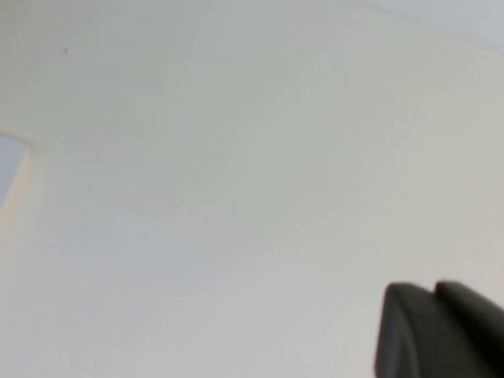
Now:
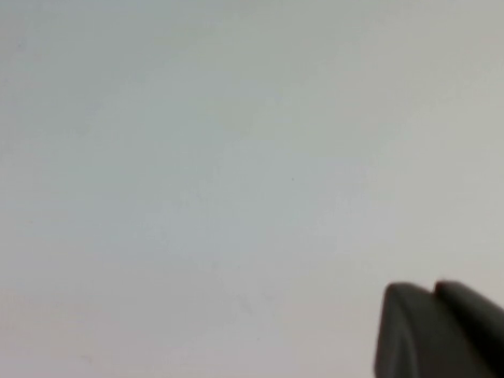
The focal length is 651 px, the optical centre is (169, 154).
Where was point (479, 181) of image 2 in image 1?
hidden
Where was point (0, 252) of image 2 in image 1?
[59, 254]
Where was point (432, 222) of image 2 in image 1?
hidden
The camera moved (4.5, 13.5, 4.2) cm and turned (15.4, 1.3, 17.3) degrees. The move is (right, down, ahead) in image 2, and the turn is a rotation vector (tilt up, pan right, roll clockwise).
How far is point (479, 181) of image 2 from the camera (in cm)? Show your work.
Match in image 1: hidden, so can't triangulate
Depth by eye ~ 36.9 cm
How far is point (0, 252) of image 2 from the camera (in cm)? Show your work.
Match in image 1: (59, 254)
Lens distortion: small
Corrected for the turn = (59, 254) rotated by (-15.4, -1.3, -17.3) degrees = (99, 478)
Disparity in y = 478 - 252 = 226 px
Pixels from centre = 478 - 154 = 324 px
Depth = (focal length * move down - pixels from centre * move ahead) / disparity = (651 * 13.5 - 324 * 4.2) / 226 = (8788.5 - 1360.8) / 226 = 7427.7 / 226 = 32.9 cm
